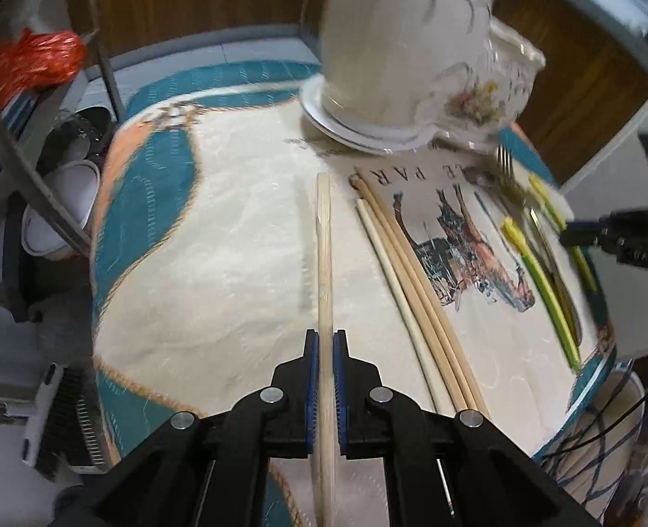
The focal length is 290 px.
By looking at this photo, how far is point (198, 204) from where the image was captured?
5.84 inches

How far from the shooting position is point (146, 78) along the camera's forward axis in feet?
3.029

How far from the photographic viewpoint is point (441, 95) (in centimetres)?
13.4

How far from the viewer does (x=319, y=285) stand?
0.460 ft

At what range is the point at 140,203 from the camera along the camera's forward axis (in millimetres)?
141

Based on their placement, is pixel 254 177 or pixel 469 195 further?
pixel 469 195

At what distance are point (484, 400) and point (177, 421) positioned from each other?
0.155 m

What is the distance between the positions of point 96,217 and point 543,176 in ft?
1.388

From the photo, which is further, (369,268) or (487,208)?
(487,208)

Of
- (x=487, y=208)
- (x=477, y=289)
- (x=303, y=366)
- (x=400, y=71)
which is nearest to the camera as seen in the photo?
(x=303, y=366)

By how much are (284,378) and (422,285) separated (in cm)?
9.9

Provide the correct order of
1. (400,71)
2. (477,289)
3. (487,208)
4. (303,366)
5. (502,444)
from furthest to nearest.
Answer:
1. (487,208)
2. (477,289)
3. (400,71)
4. (303,366)
5. (502,444)

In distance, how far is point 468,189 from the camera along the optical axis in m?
0.201

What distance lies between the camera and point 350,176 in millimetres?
179

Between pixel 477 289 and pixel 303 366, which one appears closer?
pixel 303 366

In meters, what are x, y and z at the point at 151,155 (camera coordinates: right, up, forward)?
(-0.113, 0.072, 0.155)

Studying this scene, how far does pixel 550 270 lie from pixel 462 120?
0.141m

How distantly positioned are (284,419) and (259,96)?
0.700 ft

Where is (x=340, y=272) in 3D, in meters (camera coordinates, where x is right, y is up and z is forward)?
(0.009, -0.005, 0.149)

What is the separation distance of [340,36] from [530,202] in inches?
8.77

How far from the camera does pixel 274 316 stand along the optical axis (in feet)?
0.432

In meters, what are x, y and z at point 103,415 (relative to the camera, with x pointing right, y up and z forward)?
(-0.112, -0.076, 0.097)

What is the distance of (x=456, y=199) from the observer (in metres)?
0.192
